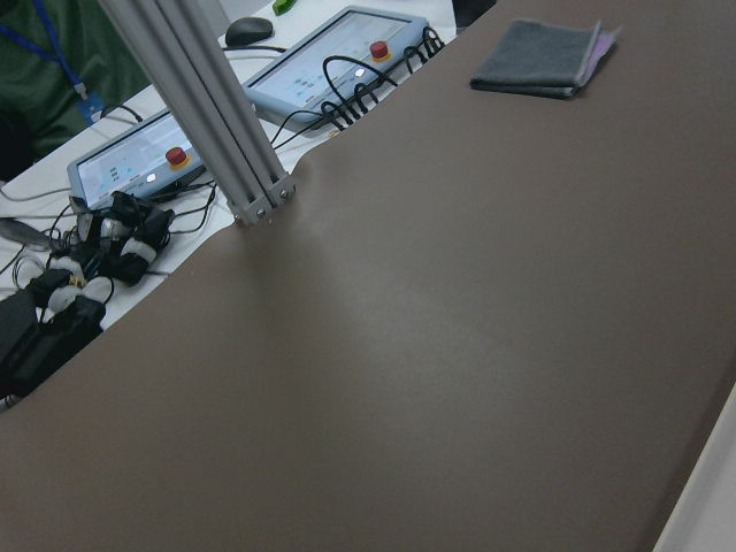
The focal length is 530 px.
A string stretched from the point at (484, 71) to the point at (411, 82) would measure 90 millimeters.
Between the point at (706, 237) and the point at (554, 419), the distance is 185 millimeters.
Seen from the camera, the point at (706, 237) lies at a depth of 392 millimeters.
